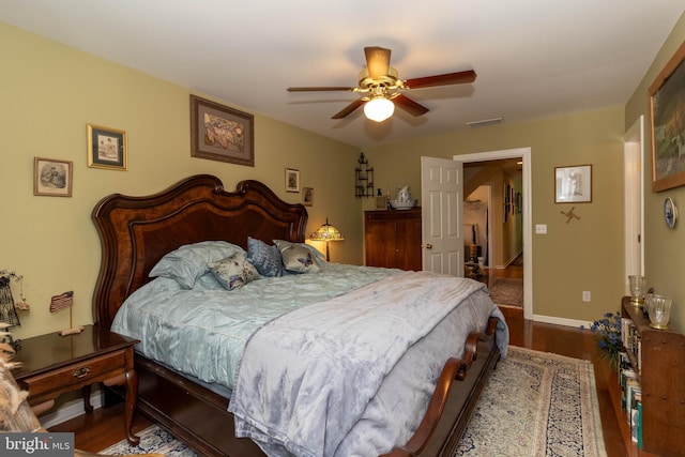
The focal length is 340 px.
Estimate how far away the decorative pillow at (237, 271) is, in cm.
258.2
